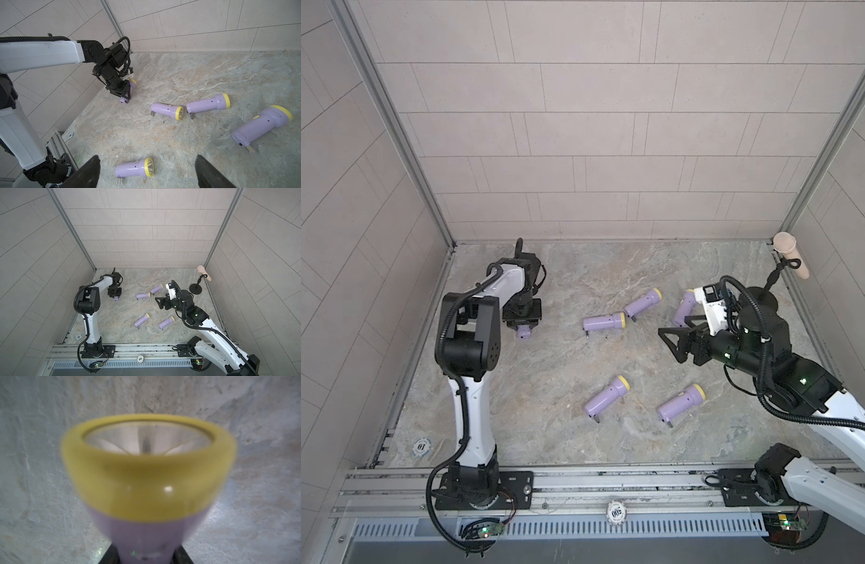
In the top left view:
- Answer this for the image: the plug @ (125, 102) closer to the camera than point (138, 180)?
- no
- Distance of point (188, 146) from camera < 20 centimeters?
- no
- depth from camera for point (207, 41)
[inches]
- Close to 19.5 inches.
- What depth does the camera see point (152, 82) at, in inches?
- 22.0 inches.
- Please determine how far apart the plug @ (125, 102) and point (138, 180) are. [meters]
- Somewhere around 0.313 meters.
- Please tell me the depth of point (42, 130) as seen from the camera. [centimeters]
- 60.7 centimeters.
